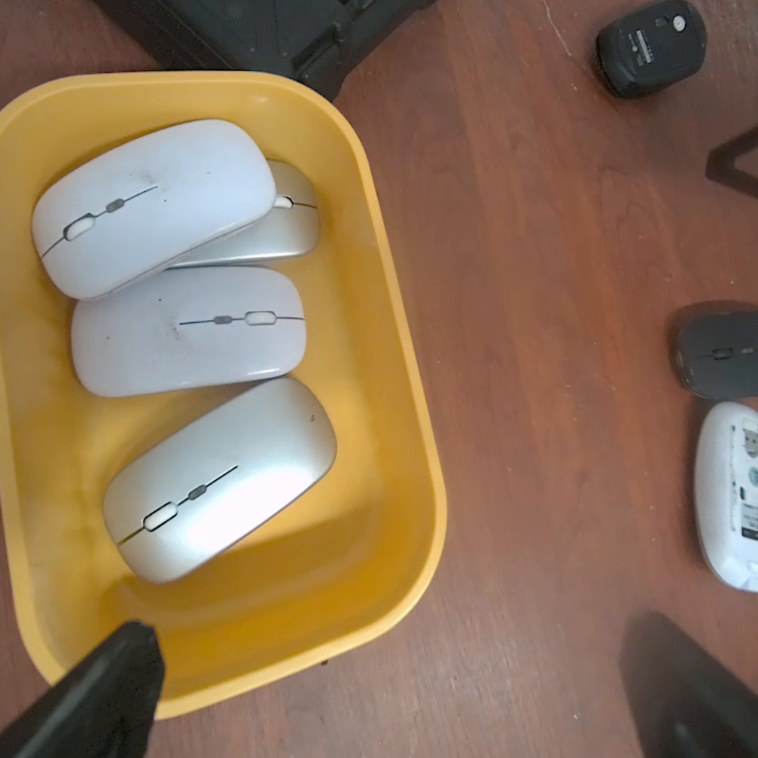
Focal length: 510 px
In image coordinates, the gripper lies on the following side of the storage box at x=321, y=582: right.
to line up with the gripper, the white mouse at x=180, y=187 should go in the frame to the right.
Left/right direction to push the dark mouse at x=737, y=353 to the silver mouse at x=245, y=459: left.
Vertical direction of the silver mouse at x=245, y=459 from the storage box at x=321, y=582 in the frame: up
Judged by distance to the camera, the dark mouse at x=737, y=353 versus the white mouse at x=180, y=187 is farther.
Pushing the dark mouse at x=737, y=353 to the silver mouse at x=245, y=459 moves it, in depth from the camera, closer
